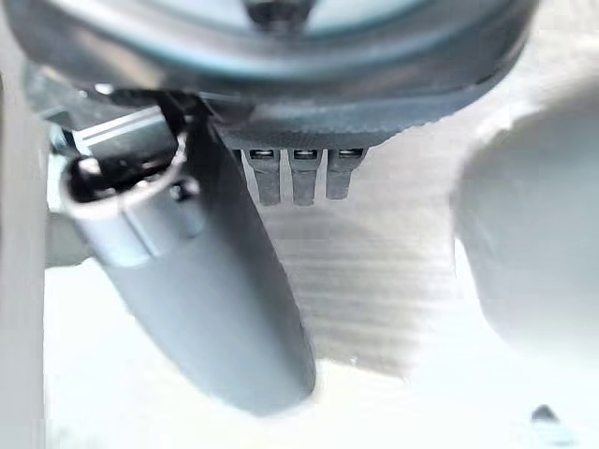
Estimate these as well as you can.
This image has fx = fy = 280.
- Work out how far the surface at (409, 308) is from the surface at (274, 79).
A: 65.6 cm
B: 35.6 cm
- A
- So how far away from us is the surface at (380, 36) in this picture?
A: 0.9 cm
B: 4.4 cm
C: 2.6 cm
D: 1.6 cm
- B
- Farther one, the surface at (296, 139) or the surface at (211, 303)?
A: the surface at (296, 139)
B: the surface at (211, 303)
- A
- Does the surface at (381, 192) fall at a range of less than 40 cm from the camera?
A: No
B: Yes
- A
